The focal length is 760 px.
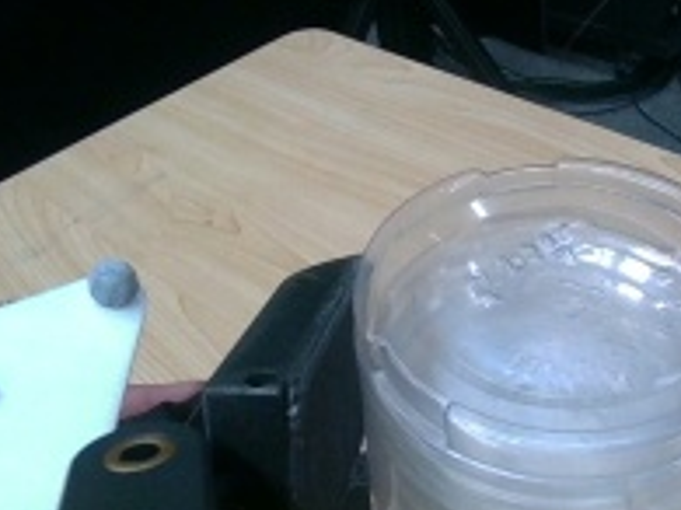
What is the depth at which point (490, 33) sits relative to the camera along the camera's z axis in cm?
157.7

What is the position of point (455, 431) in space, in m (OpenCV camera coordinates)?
(0.012, 0.018, 0.075)

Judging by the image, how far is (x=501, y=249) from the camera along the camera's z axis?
0.299 ft

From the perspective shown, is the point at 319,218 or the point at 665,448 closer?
the point at 665,448

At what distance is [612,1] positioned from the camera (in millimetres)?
1417

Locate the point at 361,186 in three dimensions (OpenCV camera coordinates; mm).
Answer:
(14, -39, 445)

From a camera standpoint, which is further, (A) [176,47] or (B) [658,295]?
(A) [176,47]

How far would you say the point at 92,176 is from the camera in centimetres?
49.5

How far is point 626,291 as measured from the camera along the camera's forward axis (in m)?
0.085

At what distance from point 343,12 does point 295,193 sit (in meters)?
1.092

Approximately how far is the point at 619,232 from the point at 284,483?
0.163 feet

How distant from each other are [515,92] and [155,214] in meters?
1.224

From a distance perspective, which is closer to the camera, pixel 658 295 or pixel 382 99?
pixel 658 295

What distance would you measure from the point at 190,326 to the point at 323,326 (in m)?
0.309

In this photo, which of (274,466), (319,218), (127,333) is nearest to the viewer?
(274,466)

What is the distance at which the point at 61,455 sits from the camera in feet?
0.331

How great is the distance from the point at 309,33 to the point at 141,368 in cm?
33.3

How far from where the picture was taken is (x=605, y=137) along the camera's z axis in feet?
1.456

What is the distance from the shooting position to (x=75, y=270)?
43.1 cm

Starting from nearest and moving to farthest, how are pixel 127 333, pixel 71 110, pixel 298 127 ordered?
pixel 127 333 → pixel 298 127 → pixel 71 110

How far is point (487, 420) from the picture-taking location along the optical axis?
0.074 metres

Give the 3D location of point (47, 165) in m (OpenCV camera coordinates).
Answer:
(-0.178, -0.055, 0.513)
